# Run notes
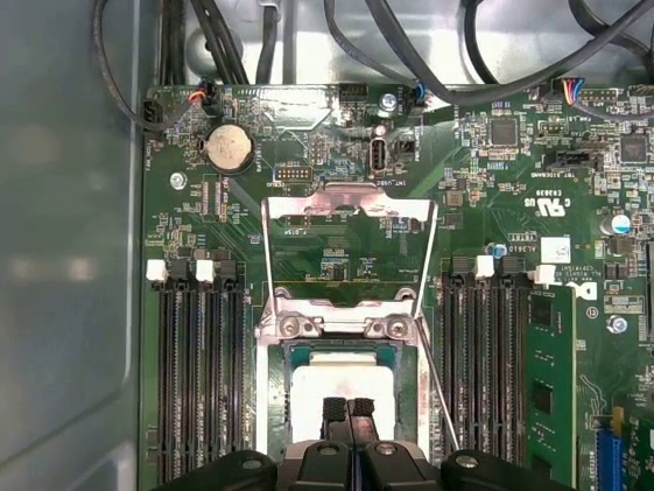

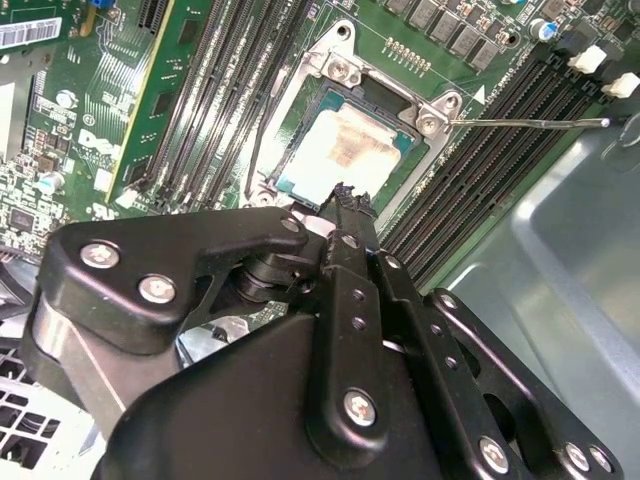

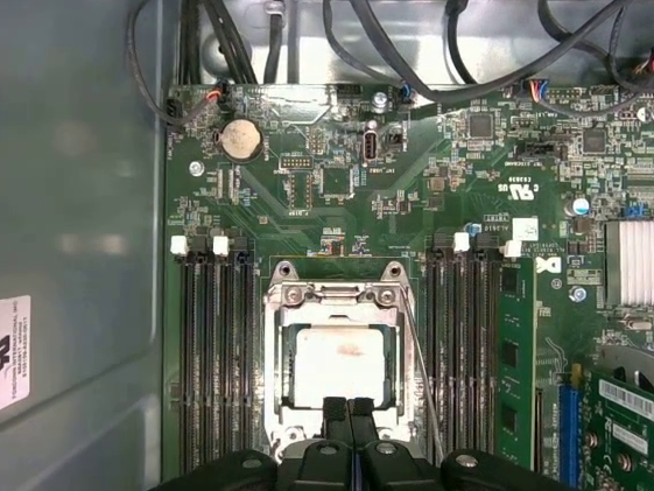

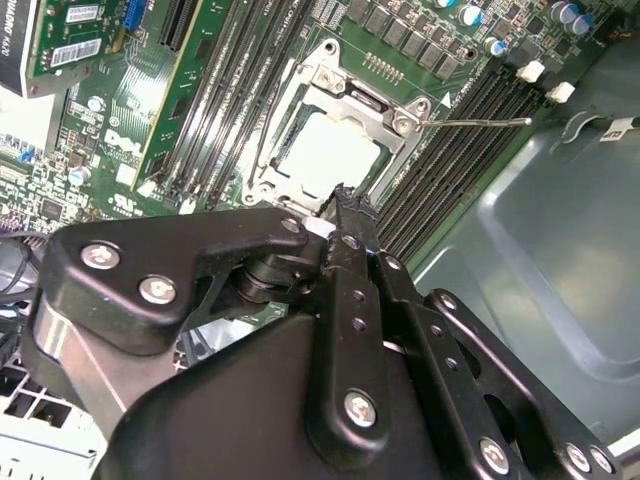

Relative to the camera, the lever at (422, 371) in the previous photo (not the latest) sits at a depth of 9.2 inches.
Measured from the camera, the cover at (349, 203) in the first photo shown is 7.8 inches away.
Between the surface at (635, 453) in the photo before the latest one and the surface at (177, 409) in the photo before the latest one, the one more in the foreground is the surface at (635, 453) in the photo before the latest one.
